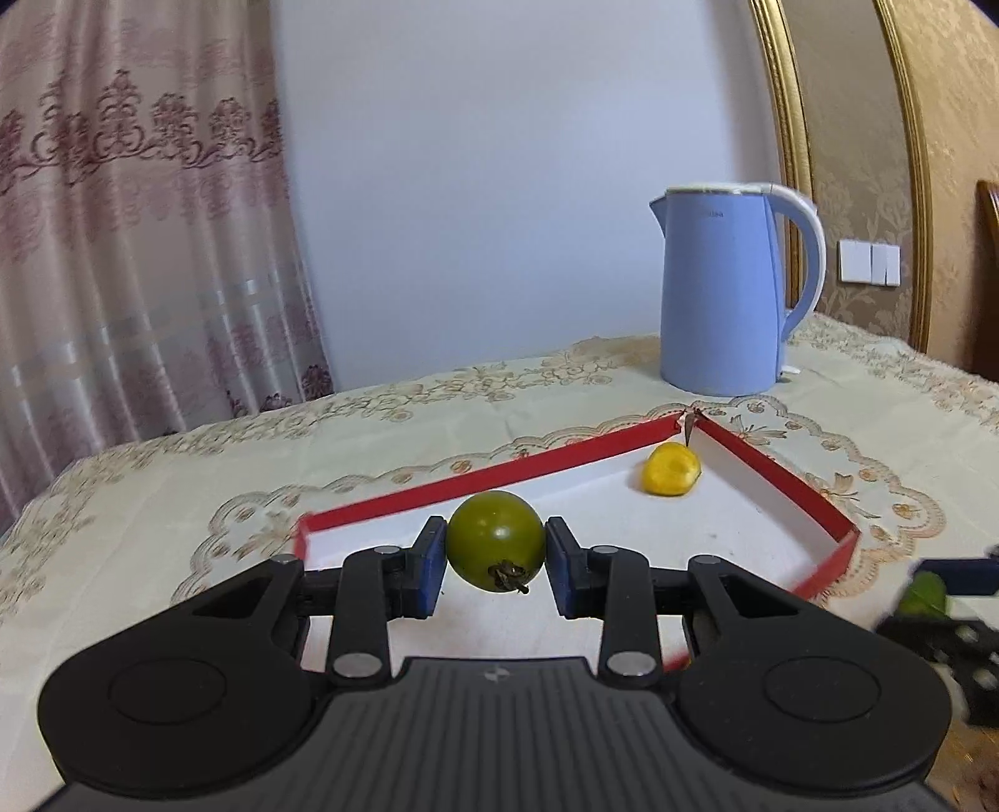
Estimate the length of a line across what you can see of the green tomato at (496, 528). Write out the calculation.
Physical size ≈ 3.1 cm
Edges: (495, 593), (497, 490)
Size in pixels = sqrt((497 - 495)^2 + (593 - 490)^2) = 103 px
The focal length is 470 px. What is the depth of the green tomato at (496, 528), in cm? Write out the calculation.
Distance = focal length * physical size / size in pixels = 470 * 3.1 / 103 = 14.1 cm
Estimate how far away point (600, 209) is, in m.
1.11
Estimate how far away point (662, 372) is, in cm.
53.3
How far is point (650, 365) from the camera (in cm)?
57.3
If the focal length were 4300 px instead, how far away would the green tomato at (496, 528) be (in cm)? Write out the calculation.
Distance = focal length * physical size / size in pixels = 4300 * 3.1 / 103 = 129.4 cm
